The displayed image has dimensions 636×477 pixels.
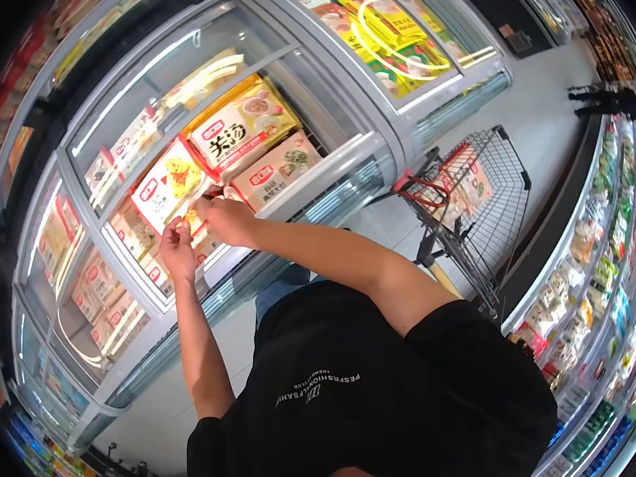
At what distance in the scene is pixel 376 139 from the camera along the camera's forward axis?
52.7 cm

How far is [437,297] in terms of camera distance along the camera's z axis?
25.1cm

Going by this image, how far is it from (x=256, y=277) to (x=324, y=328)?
417 mm

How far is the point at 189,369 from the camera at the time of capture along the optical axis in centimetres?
35.6

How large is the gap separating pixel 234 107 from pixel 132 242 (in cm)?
58.5

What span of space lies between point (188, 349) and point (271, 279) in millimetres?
359

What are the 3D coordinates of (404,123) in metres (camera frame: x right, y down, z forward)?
(0.205, -0.282, 0.521)

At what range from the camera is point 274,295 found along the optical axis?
624 millimetres

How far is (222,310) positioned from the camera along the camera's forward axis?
67.7 centimetres

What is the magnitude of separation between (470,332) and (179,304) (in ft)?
1.548

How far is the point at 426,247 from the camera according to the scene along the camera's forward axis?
0.510m

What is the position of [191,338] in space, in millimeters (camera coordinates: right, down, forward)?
(-234, 179, 376)

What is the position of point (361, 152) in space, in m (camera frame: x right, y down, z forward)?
(0.099, -0.200, 0.535)

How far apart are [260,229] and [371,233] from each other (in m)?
1.235

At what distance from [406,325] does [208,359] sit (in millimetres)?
343

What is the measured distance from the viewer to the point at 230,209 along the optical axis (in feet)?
1.367

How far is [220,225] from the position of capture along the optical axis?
1.368 feet

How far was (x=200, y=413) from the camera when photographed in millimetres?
307
